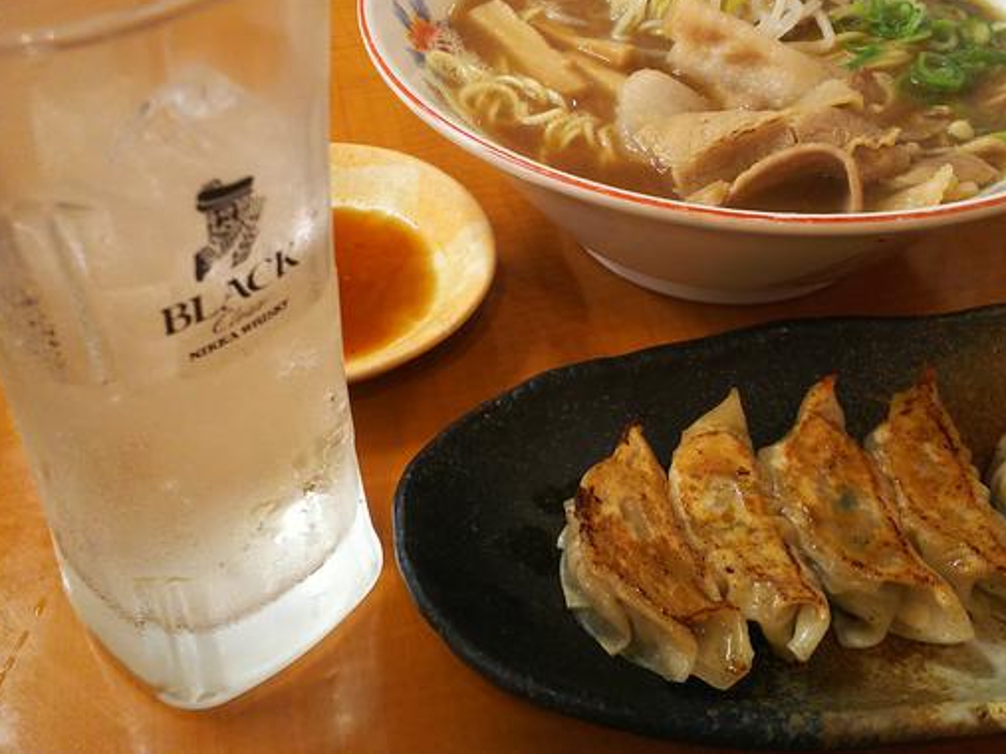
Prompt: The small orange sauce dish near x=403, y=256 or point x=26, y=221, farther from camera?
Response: The small orange sauce dish near x=403, y=256.

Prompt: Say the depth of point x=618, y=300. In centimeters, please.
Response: It's 46.7 centimeters away.

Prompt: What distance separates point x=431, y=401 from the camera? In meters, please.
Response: Maybe 0.436 meters.

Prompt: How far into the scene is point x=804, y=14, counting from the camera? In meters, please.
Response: 0.557 meters or so.

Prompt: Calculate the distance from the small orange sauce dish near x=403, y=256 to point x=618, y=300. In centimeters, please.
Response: Looks like 6.8 centimeters.

